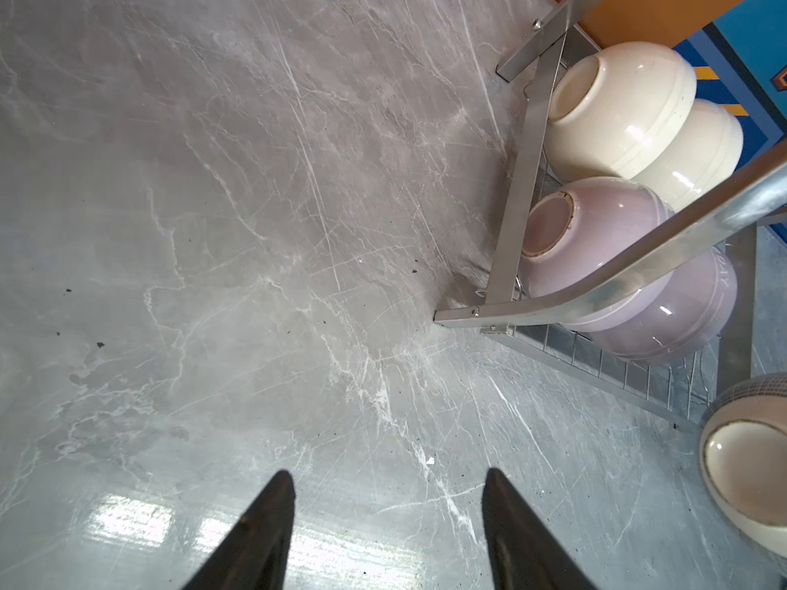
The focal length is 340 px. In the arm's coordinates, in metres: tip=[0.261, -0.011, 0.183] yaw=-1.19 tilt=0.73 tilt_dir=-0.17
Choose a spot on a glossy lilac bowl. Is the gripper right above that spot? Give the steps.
Glossy lilac bowl: pixel (686, 317)
Going straight down, the gripper lands at: (293, 400)
Gap right in the picture ~ 0.251 m
Gap up in the picture ~ 0.055 m
Picture right, in the arm's axes = (cos(yaw), sin(yaw)) = (cos(-1.19), sin(-1.19)) = (0.372, -0.928)
Picture up, in the arm's axes = (-sin(yaw), cos(yaw)) = (0.928, 0.372)
Move = gap right * picture right + gap up * picture up = 0.251 * (0.372, -0.928) + 0.055 * (0.928, 0.372) = (0.144, -0.212) m
New position = tip + move = (0.261, -0.011) + (0.144, -0.212) = (0.405, -0.223) m
Length of the move = sqrt(0.144**2 + (-0.212)**2) = 0.256 m
Lined up (within 0.02 m)? 0.256 >= 0.02, so no
